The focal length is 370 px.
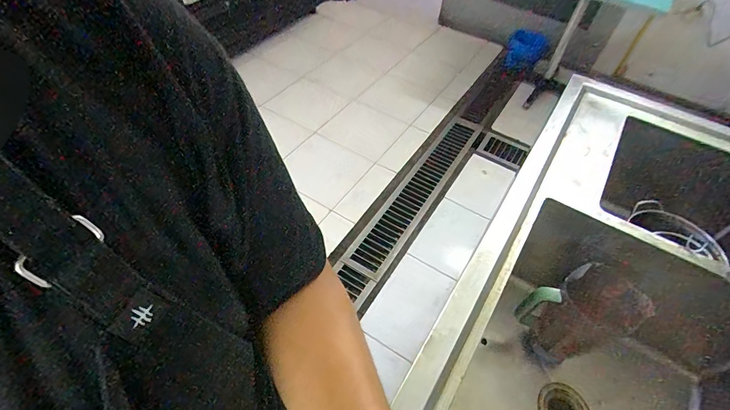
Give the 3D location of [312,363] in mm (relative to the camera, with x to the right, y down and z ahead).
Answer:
(-41, 125, 296)

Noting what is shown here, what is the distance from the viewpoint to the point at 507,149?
7.298ft

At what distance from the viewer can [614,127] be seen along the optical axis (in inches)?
33.74

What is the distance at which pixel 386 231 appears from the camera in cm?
175.9

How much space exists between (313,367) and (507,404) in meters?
0.671

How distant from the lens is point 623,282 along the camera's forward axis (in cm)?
74.4

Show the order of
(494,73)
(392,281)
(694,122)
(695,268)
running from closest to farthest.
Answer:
(695,268) < (694,122) < (392,281) < (494,73)

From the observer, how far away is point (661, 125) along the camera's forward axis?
3.386 feet

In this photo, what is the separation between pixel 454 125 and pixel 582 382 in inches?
54.91

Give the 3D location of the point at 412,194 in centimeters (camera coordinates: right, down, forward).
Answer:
(25.0, -5.4, 196.6)

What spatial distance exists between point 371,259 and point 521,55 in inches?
52.57

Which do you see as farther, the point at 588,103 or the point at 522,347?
the point at 588,103

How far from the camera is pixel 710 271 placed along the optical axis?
0.710 metres

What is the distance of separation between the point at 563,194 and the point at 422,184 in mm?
1132

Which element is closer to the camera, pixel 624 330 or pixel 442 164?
pixel 624 330

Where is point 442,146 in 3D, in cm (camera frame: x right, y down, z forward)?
(41.3, -31.4, 200.3)

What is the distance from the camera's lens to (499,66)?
7.406 ft

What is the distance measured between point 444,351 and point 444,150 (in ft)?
5.150

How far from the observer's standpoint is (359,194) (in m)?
1.755

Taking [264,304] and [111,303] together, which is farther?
[264,304]

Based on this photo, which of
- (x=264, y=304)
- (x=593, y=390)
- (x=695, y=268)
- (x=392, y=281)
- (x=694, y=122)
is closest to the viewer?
(x=264, y=304)

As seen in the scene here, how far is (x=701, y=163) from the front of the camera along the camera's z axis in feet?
3.590

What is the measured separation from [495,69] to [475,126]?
42.4 centimetres
